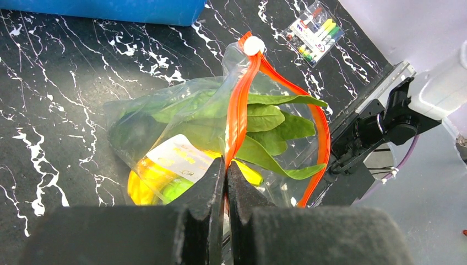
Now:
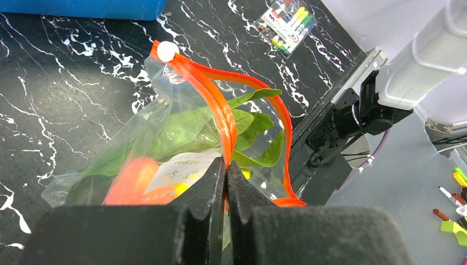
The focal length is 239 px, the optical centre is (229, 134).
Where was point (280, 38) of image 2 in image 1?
[306, 48]
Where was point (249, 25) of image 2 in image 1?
[277, 34]
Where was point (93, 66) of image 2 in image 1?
[133, 65]
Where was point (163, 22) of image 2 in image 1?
[197, 28]
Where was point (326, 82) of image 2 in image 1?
[351, 92]
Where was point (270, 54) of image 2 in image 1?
[296, 62]
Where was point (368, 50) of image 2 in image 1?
[396, 63]
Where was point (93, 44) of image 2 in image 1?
[135, 46]
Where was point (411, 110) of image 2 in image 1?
[439, 121]
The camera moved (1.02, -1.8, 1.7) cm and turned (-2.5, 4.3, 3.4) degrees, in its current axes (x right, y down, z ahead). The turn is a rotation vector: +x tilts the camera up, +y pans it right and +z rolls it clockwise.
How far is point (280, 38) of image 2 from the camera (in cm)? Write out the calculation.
In image 1: (306, 48)
Lens distortion: small
Without the rotation = (306, 48) rotated by (2.5, -4.3, -3.4) degrees = (282, 34)
Parallax in y = 34 − 38 = -4 px, too small to triangulate
Depth by eye ≈ 49.8 cm
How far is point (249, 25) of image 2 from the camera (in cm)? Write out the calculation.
In image 1: (277, 34)
Lens distortion: small
Without the rotation = (277, 34) rotated by (2.5, -4.3, -3.4) degrees = (253, 21)
Parallax in x = 253 − 249 = 4 px, too small to triangulate
Depth by eye ≈ 48.1 cm
